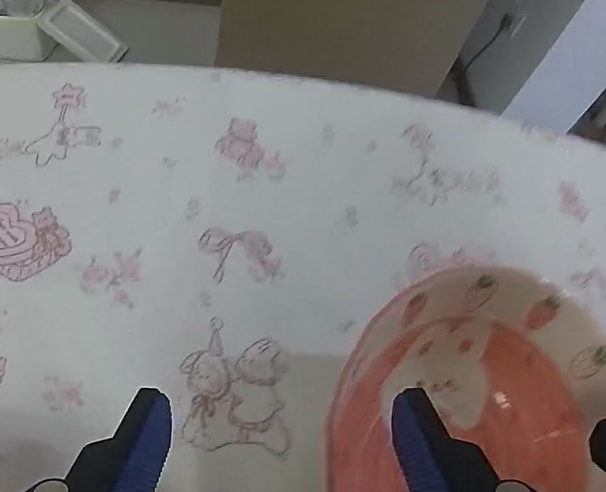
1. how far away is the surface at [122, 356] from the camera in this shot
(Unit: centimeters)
around 16.9 centimeters
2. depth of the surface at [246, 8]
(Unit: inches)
around 34.9 inches
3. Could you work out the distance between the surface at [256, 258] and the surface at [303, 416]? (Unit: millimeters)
around 68 millimeters
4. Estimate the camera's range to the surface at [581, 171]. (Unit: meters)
around 0.290 meters
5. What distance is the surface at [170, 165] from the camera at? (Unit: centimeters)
around 21.5 centimeters
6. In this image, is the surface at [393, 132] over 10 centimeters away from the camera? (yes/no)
yes
